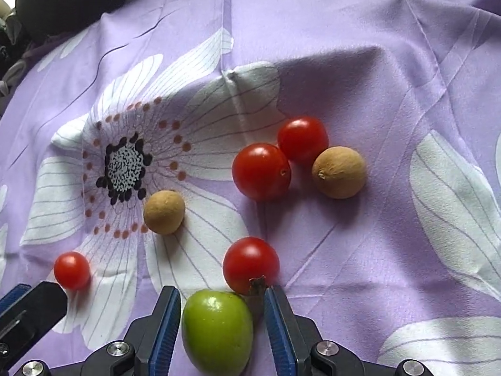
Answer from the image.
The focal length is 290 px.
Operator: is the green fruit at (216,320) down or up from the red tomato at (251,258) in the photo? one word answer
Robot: down
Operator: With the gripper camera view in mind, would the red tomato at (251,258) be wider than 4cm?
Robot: No.
